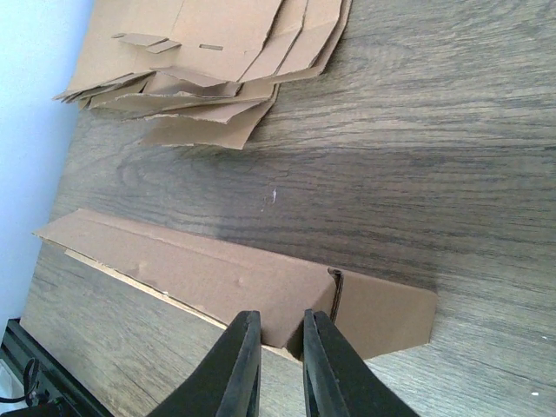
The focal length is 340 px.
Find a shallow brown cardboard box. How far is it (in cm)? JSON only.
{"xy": [221, 278], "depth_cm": 11.8}
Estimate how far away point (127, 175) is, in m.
0.46
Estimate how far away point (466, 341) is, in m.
0.19
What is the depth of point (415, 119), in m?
0.23
